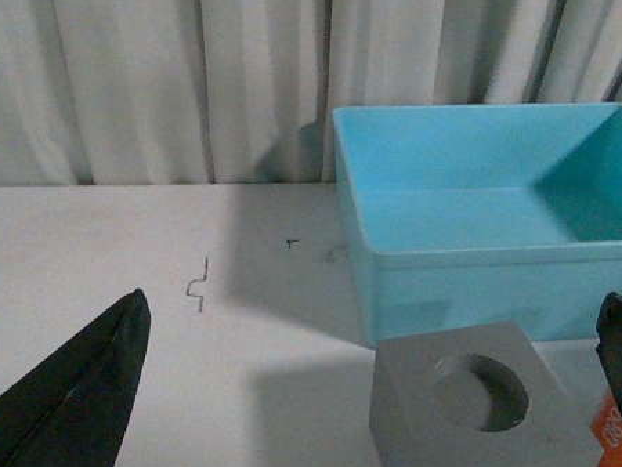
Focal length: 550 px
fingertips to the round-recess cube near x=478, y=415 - 8.1 cm right, 18.7 cm down, 11.6 cm forward.
